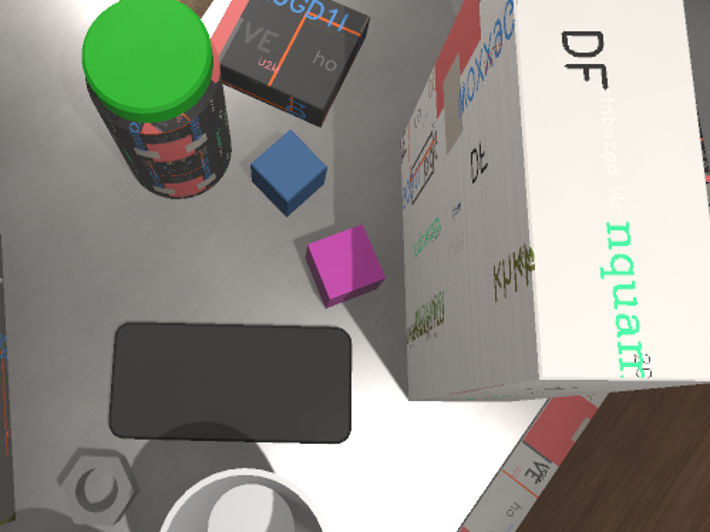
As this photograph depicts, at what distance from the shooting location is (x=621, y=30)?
0.873ft

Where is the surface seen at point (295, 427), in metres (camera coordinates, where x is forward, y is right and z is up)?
(0.433, -0.037, -0.099)

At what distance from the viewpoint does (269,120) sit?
484 millimetres

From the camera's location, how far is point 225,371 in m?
0.435

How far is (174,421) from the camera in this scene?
42.5 centimetres

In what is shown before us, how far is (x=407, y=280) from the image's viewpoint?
0.460m

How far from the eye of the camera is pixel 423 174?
416 millimetres

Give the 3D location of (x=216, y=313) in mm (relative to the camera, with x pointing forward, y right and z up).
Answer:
(451, -90, -31)

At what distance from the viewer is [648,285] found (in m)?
0.246

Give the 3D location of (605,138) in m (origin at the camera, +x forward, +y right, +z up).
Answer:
(0.256, 0.085, 0.044)

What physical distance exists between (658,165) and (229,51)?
0.972 feet

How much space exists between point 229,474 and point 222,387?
10.9 cm

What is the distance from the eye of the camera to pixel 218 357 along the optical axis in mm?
437

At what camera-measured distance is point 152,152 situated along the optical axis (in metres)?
0.379
